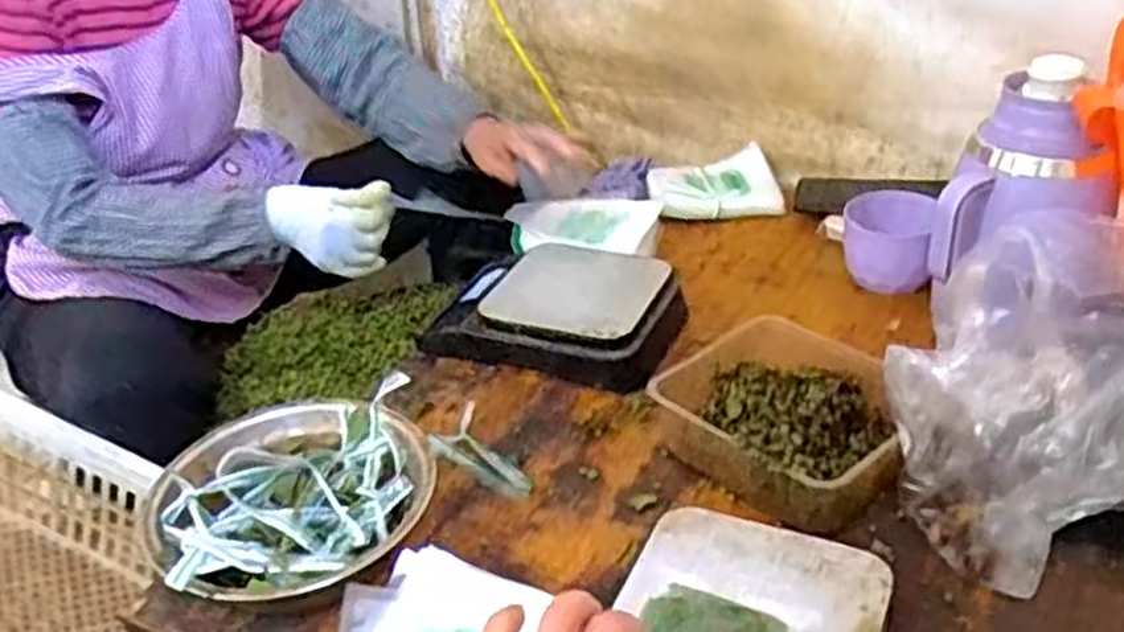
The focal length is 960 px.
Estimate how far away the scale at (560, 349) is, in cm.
89.1
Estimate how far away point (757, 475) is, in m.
0.68
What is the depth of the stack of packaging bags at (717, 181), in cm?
109.4
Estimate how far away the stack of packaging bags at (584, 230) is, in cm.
101.0
